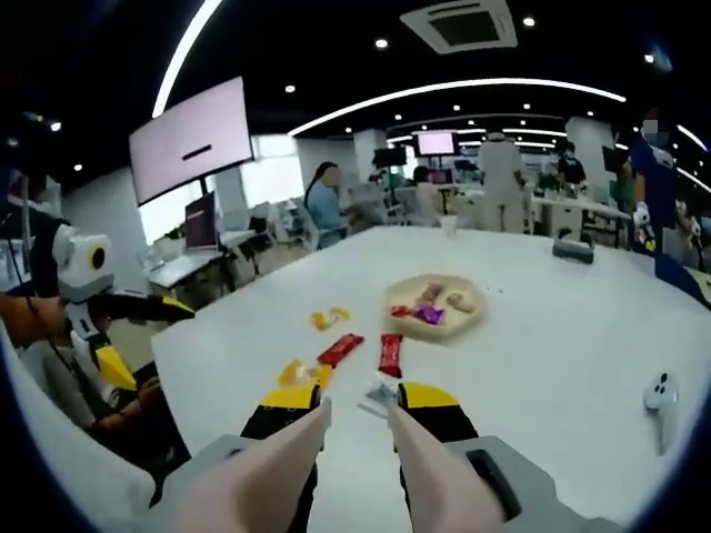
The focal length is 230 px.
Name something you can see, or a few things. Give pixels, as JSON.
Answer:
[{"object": "container", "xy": [436, 304]}]

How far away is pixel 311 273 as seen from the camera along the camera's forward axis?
29.57 inches

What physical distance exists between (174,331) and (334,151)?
6.64 m

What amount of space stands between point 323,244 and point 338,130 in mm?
5235

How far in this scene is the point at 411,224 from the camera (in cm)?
253.9

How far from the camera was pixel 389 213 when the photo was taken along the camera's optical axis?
268.1 centimetres

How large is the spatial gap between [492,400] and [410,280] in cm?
33.4

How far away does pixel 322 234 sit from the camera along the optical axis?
199.3cm

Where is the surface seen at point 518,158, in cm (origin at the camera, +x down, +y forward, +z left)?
(-110.3, 165.1, -149.9)

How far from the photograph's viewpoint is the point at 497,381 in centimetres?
25.9

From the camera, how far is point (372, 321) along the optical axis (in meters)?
0.45

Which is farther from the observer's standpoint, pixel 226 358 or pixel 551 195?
pixel 551 195

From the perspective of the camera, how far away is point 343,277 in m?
0.68

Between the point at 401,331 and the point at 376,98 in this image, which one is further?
the point at 376,98

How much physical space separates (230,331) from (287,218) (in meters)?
4.52

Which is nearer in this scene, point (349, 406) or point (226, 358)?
point (349, 406)

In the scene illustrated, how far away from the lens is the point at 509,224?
6.504 feet

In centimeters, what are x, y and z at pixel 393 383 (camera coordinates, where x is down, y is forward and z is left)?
(15.0, 29.8, -4.7)
